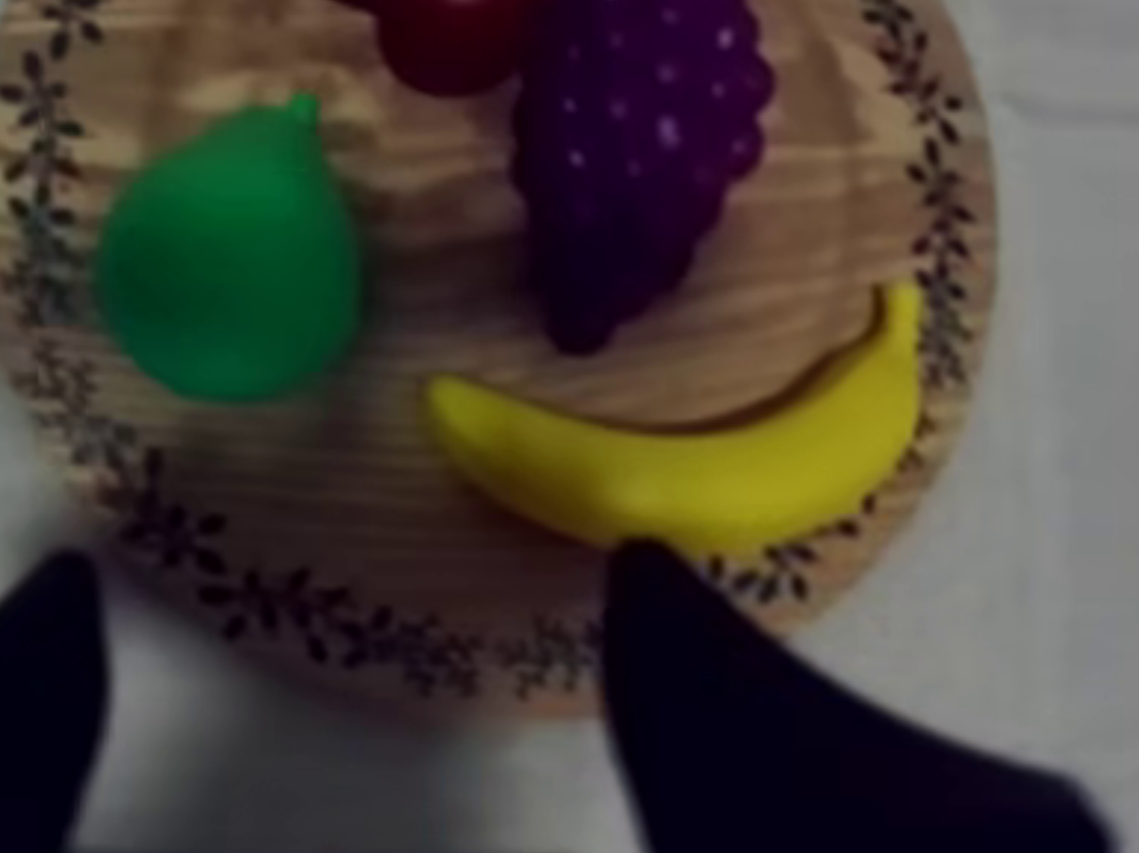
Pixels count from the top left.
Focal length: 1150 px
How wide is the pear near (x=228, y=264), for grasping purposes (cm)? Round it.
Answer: 6cm
